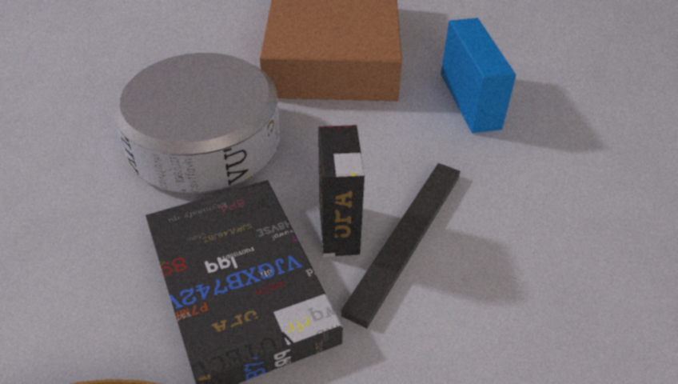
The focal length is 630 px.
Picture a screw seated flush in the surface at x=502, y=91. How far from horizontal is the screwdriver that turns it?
0°

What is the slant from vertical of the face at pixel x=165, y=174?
0°

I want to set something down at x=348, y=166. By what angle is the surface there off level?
0°

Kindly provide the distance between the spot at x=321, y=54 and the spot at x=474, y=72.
3.5 in

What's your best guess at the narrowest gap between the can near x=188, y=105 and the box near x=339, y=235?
1.5 in

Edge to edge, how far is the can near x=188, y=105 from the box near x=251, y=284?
0.5 in

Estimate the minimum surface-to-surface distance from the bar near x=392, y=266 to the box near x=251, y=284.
0.2 in

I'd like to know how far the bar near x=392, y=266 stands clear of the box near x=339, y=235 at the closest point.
0.3 in

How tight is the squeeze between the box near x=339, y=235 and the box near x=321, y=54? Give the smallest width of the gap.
3.4 in

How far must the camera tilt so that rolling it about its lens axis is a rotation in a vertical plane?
46°

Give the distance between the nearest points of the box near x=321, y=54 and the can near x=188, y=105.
0.3 in

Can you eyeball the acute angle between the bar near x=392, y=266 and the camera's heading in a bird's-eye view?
28°

